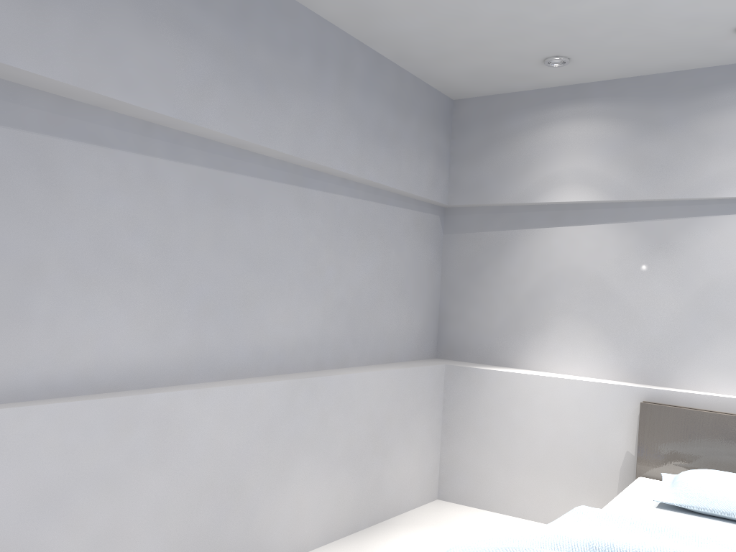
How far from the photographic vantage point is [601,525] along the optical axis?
2.56 metres

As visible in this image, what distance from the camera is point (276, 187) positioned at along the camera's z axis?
3227mm

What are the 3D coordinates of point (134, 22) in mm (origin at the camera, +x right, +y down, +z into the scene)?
(-865, -940, 2365)

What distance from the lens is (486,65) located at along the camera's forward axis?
3822 mm

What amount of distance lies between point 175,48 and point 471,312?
272cm

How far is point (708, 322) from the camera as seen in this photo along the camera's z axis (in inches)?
143

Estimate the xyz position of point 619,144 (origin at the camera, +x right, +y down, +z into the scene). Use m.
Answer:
(1.53, -0.80, 3.88)

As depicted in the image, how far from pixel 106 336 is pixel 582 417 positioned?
2739mm

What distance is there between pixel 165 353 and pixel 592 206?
9.01 ft

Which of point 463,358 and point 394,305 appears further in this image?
point 463,358

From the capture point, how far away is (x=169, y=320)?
273 cm

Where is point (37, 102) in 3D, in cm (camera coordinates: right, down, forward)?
(-116, -61, 224)

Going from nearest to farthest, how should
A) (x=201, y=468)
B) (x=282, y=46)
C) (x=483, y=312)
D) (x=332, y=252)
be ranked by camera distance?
(x=201, y=468) < (x=282, y=46) < (x=332, y=252) < (x=483, y=312)

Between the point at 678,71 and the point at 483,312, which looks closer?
the point at 678,71

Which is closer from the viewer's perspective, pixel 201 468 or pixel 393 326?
pixel 201 468

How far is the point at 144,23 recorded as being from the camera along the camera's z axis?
2.40 metres

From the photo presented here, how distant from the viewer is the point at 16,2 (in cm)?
201

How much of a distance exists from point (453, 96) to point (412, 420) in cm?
223

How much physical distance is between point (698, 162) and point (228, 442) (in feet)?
9.77

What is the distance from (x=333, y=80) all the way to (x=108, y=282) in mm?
1605

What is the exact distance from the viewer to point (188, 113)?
2.59m

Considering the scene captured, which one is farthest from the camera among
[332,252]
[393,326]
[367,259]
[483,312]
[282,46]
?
[483,312]

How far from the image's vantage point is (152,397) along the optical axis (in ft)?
8.36
